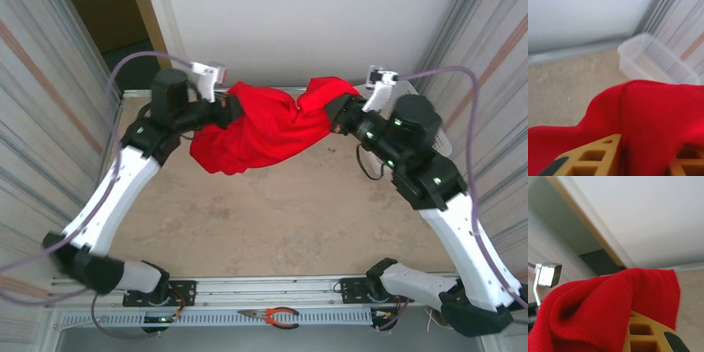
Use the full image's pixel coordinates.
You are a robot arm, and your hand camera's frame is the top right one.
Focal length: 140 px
State whether the red cloth at (668, 117) appears left or right of the gripper. Right
wrist view, how much up or down to line the jaws with the red cloth at (668, 117) (centimeters)? Up: 2.3 cm
how far away is the red cloth at (668, 117) from the camera in this shot
I need it in centimeters. About 7.8 cm
